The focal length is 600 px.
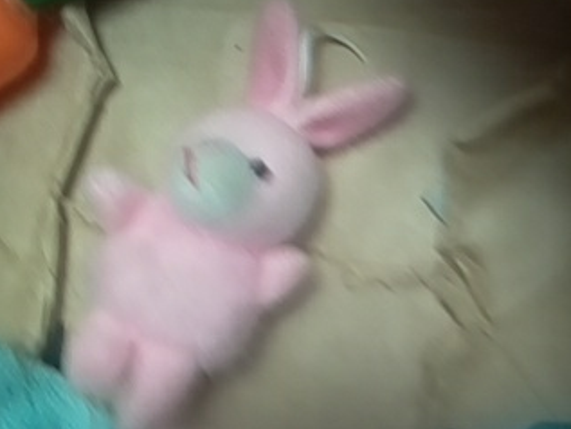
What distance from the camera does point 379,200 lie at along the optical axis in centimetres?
14.7

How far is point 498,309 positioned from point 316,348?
45 millimetres

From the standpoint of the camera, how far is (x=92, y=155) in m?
0.163

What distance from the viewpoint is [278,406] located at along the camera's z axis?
0.143m

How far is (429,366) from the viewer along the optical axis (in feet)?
0.460

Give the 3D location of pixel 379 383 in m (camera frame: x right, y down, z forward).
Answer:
(0.023, 0.041, 0.141)

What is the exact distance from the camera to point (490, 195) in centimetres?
14.3

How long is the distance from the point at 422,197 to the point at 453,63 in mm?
34

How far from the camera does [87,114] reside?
16.5 centimetres

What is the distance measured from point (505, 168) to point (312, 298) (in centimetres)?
5.7

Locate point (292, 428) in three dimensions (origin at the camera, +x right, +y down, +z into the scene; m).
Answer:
(0.001, 0.052, 0.142)

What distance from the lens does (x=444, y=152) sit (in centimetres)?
14.5

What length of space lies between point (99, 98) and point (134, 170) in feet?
0.073

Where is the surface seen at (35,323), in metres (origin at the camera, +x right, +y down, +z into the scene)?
(-0.067, 0.029, 0.160)

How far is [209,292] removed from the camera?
0.138 metres

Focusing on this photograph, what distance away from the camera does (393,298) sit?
14.3 cm

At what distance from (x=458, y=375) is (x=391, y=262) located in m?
0.032

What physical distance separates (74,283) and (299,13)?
0.093 meters
